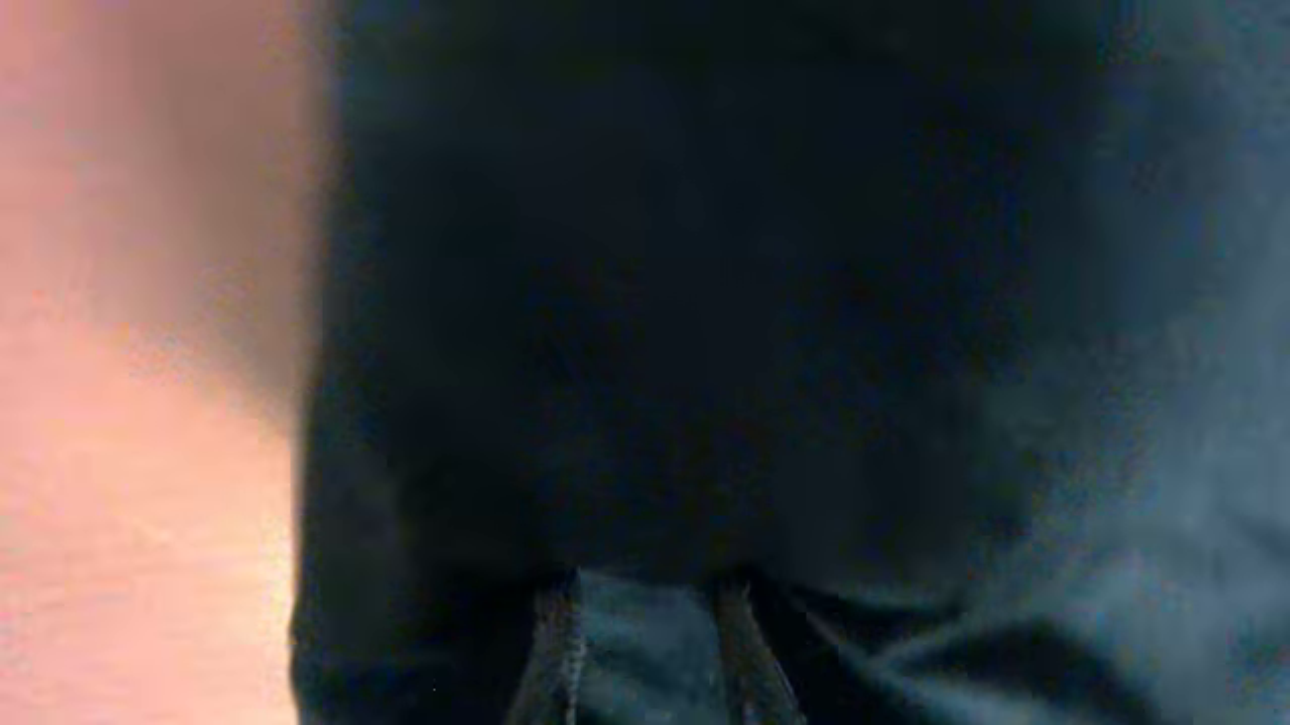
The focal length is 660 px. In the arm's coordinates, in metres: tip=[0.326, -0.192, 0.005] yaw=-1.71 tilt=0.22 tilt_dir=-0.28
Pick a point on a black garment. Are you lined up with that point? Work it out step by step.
Black garment: pixel (809, 299)
Spot straight below the gripper: (642, 570)
Gap right in the picture: about 0.022 m
Gap up in the picture: about 0.043 m
Picture right, in the arm's axes = (cos(yaw), sin(yaw)) = (cos(-1.71), sin(-1.71)) = (-0.139, -0.990)
Picture up, in the arm's axes = (-sin(yaw), cos(yaw)) = (0.990, -0.139)
Move = gap right * picture right + gap up * picture up = 0.022 * (-0.139, -0.990) + 0.043 * (0.990, -0.139) = (0.040, -0.028) m
Target = tip + move = (0.326, -0.192) + (0.040, -0.028) = (0.366, -0.220) m
Length of the move = sqrt(0.040^2 + (-0.028)^2) = 0.049 m
Lined up (within 0.02 m)? 0.049 >= 0.02, so no
